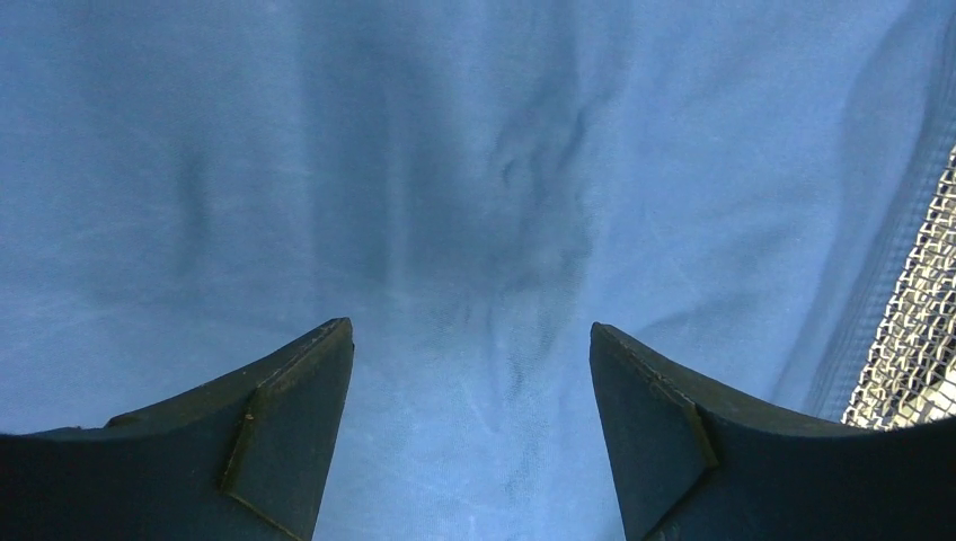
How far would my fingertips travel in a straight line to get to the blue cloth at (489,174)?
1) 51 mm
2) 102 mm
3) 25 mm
1

